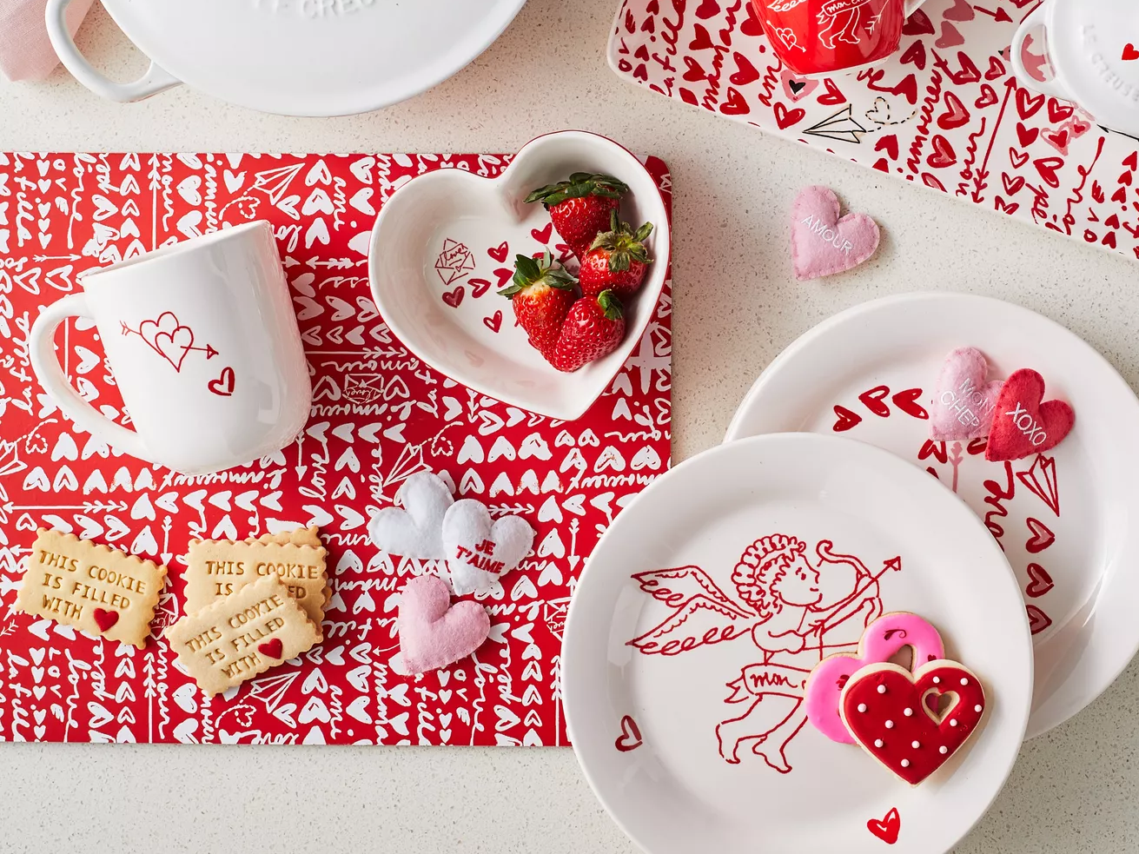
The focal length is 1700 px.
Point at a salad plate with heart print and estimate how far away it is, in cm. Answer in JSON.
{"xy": [1027, 499], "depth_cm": 82.5}
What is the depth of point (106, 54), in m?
0.841
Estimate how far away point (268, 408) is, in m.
0.784
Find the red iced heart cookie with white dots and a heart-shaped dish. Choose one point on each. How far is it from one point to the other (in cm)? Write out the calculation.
Red iced heart cookie with white dots: at (914, 715), depth: about 78.1 cm
Heart-shaped dish: at (492, 244), depth: about 83.2 cm
Offset across the image: about 29.3 cm
Depth offset = 83.2 - 78.1 = 5.1 cm
Total distance = sqrt(offset across the image^2 + depth offset^2) = sqrt(29.3^2 + 5.1^2) = 29.7 cm
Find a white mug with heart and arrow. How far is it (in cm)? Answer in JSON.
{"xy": [189, 351], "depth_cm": 76.4}
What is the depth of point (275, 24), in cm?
72.1
